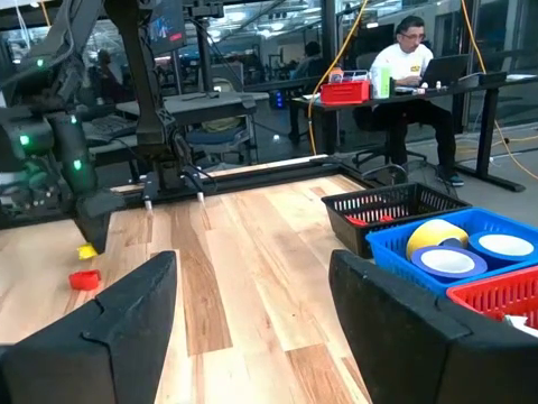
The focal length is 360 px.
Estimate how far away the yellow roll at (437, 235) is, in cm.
36.0
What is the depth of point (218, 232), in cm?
58.6
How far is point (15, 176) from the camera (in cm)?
43.8
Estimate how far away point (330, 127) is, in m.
3.022
